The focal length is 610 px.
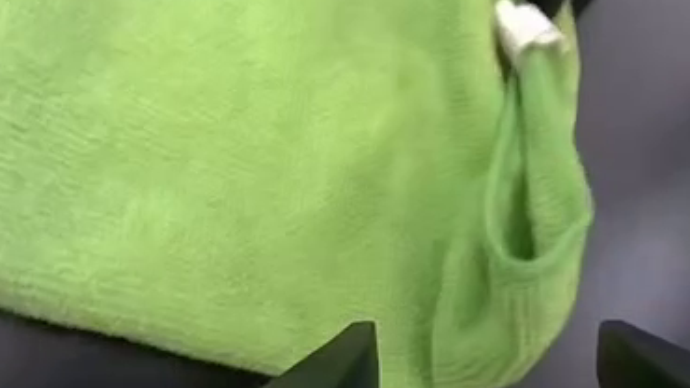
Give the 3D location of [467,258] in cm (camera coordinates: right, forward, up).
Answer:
(3.2, 15.5, -1.7)

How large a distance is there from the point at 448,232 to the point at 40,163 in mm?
94

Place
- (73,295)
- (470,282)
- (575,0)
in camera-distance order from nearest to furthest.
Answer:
(73,295), (470,282), (575,0)

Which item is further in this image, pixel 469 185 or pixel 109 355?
pixel 469 185

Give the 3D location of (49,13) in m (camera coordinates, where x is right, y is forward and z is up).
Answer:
(-0.058, 0.133, 0.035)

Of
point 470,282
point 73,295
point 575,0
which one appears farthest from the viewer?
point 575,0

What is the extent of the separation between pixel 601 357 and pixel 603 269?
0.106m

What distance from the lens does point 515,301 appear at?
5.47 inches

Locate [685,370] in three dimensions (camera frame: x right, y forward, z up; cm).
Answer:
(4.6, 7.4, -2.4)

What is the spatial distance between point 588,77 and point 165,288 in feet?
0.548

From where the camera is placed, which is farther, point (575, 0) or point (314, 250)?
point (575, 0)

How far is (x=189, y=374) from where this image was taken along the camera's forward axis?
0.132 meters

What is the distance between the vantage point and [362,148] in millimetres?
160

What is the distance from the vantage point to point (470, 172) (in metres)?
0.167

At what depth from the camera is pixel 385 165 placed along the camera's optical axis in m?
0.161

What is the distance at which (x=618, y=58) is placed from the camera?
22.9 cm

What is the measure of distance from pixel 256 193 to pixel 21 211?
0.046m

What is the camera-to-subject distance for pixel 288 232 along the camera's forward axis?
144 mm

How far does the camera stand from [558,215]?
5.83 inches

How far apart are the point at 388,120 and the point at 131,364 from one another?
8.7 centimetres

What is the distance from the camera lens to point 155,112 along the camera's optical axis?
5.44 inches

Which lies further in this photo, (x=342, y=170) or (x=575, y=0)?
(x=575, y=0)

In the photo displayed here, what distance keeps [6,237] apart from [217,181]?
4.1 centimetres
